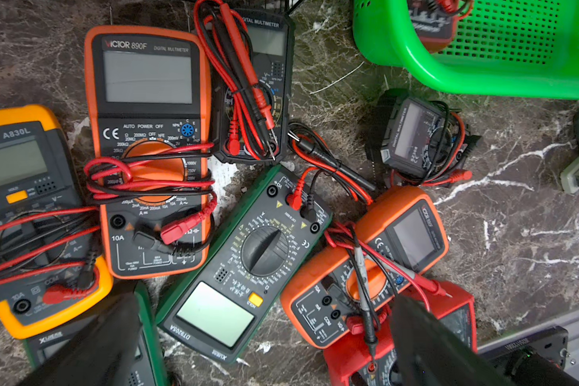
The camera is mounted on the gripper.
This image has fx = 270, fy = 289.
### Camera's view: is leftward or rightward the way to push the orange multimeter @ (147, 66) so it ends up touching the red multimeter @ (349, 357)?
rightward

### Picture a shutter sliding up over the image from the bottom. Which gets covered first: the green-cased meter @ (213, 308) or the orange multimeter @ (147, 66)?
the green-cased meter

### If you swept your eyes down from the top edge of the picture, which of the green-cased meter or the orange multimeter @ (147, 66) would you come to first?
the orange multimeter

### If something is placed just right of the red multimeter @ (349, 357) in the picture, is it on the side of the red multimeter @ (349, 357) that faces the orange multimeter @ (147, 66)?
no

